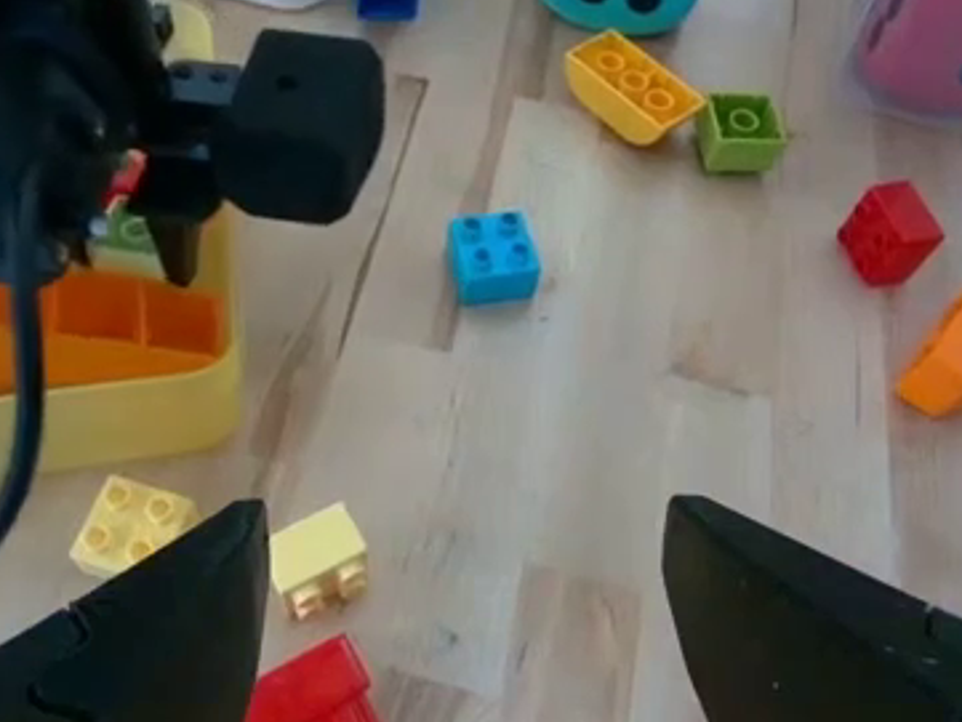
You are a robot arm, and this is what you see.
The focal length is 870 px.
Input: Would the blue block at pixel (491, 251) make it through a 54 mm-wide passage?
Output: yep
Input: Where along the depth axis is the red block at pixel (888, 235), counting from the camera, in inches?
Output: about 14 in
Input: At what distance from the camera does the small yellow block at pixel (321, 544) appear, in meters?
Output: about 0.28 m
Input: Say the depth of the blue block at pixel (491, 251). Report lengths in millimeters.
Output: about 357 mm
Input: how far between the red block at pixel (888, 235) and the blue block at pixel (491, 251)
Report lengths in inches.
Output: about 7 in
